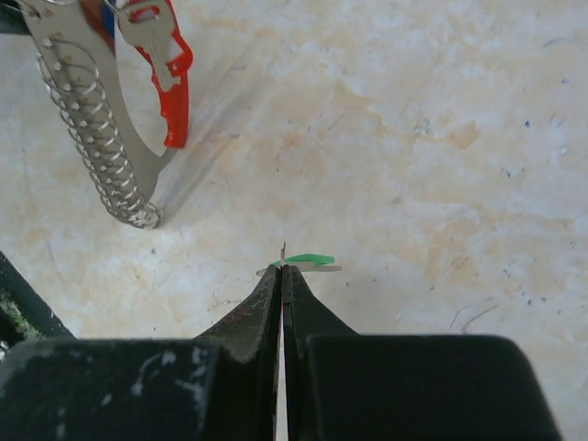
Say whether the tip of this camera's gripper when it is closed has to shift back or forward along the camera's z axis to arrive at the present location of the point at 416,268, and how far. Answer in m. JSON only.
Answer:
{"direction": "forward", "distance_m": 0.072}

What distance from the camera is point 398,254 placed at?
22.4 cm

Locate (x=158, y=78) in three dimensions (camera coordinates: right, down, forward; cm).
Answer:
(-7.5, -8.1, 19.9)

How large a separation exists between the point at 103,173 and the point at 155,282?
89 millimetres

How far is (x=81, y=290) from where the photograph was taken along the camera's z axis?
26.3 cm

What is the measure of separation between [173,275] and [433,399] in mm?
241

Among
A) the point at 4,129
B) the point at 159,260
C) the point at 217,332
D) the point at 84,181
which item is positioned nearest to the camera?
the point at 217,332

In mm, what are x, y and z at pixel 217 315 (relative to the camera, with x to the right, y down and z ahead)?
(-51, 62, 240)

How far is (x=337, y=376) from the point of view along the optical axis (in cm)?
3.8

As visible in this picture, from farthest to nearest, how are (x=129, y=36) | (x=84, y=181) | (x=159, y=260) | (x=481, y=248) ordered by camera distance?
1. (x=84, y=181)
2. (x=159, y=260)
3. (x=481, y=248)
4. (x=129, y=36)

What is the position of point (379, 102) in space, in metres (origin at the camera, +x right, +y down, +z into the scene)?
(0.058, -0.082, 0.242)

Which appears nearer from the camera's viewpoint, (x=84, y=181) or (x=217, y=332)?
(x=217, y=332)

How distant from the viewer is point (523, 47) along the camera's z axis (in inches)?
9.03

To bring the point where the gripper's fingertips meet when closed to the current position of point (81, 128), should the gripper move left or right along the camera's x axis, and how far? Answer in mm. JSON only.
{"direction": "left", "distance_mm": 100}

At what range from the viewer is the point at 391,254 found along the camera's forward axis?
225 millimetres

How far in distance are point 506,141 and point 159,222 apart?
23.8cm

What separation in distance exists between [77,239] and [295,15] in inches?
9.25

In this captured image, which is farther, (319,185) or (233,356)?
(319,185)

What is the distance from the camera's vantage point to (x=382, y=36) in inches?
9.81

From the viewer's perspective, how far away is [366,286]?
0.737 feet

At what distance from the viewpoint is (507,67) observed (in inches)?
9.03

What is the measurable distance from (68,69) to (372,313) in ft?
0.662

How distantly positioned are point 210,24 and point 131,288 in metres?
0.209

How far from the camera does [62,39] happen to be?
0.480ft

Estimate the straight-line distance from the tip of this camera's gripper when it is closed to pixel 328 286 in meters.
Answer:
0.087

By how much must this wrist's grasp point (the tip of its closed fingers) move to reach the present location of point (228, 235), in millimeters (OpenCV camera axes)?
(-41, -12, 99)
